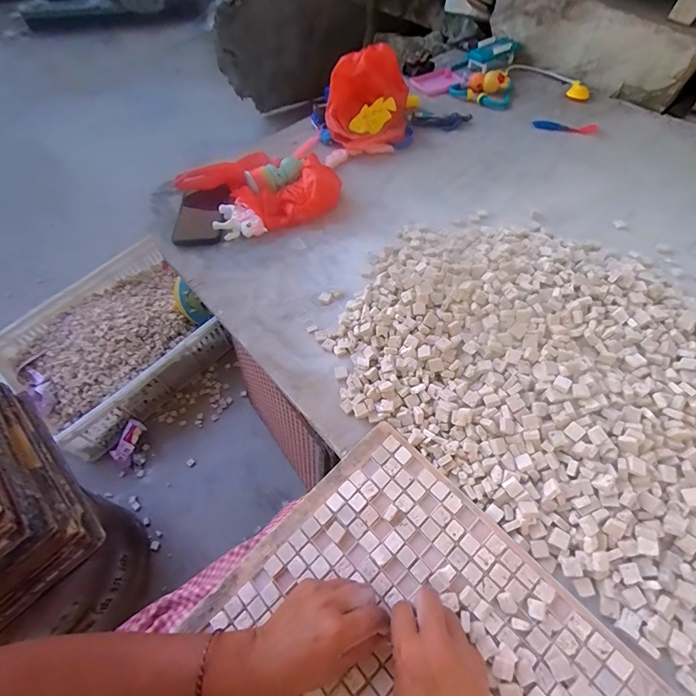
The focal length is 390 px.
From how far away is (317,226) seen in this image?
672 millimetres

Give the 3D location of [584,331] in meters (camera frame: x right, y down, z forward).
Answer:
(0.278, -0.019, 0.460)

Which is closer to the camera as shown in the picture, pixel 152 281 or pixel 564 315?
pixel 564 315

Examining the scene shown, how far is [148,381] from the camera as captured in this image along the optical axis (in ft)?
3.177

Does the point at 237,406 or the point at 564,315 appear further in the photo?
the point at 237,406

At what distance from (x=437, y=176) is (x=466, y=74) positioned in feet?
1.205

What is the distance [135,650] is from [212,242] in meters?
0.548

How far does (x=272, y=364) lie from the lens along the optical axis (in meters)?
0.545

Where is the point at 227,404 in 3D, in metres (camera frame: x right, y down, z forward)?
(-0.330, 0.155, 1.071)

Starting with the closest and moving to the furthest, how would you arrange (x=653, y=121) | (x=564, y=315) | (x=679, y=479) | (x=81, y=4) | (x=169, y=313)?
1. (x=679, y=479)
2. (x=564, y=315)
3. (x=653, y=121)
4. (x=169, y=313)
5. (x=81, y=4)

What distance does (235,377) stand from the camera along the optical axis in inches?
43.80

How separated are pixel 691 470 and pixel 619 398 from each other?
8.8 cm

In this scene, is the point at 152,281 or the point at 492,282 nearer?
the point at 492,282

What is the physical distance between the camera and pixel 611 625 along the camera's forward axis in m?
0.350

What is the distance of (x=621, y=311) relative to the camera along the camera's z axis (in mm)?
472

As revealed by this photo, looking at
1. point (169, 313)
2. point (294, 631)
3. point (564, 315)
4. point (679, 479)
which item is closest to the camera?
point (294, 631)

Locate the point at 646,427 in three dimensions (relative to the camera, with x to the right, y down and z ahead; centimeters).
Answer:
(30.4, 8.1, 39.9)

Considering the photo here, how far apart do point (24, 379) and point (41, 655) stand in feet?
2.989

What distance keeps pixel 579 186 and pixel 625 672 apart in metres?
0.716

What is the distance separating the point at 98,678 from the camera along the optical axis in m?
0.287

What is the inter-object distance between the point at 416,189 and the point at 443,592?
62.2 cm

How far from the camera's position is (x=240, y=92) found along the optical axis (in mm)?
1443

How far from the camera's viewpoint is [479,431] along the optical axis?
429 mm
